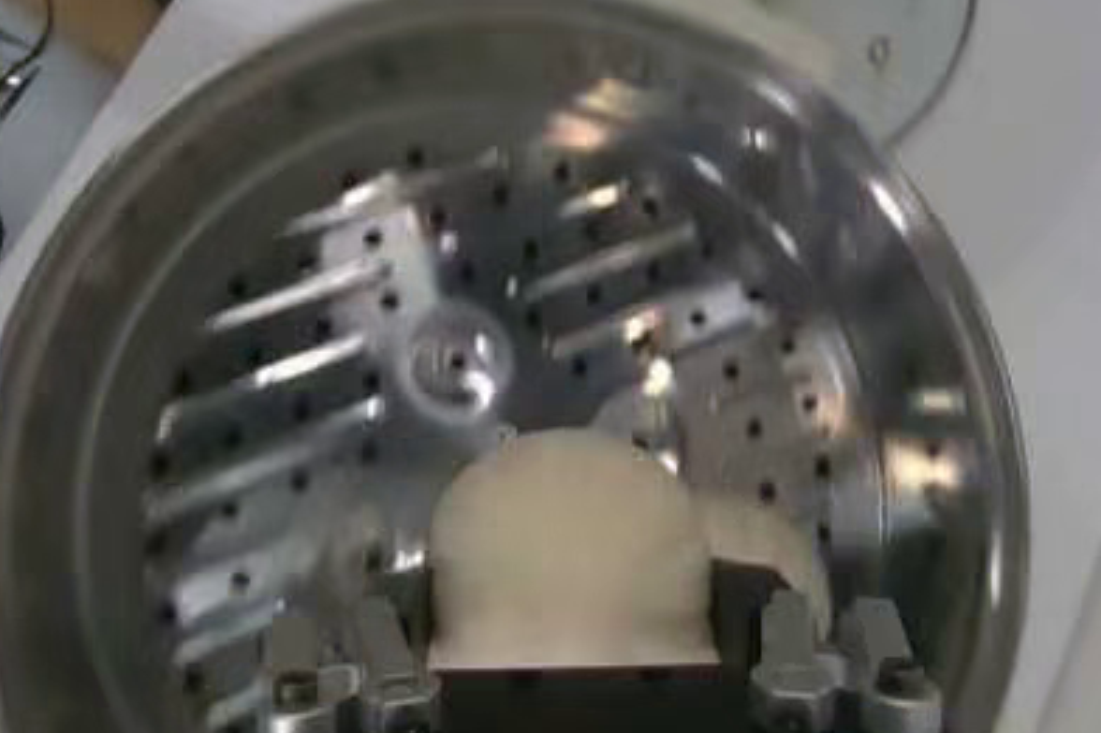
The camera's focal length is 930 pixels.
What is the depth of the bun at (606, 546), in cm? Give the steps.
Physical span ≈ 6.8 cm
Endpoints: (431, 550), (707, 545)
Span in pixels = √((707 - 431)² + (550 - 545)²) = 276 px
Depth = focal length × physical span / span in pixels = 930 × 6.8 / 276 = 22.9 cm
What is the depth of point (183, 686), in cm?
30.3
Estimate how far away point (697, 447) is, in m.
0.35
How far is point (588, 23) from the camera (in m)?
0.28
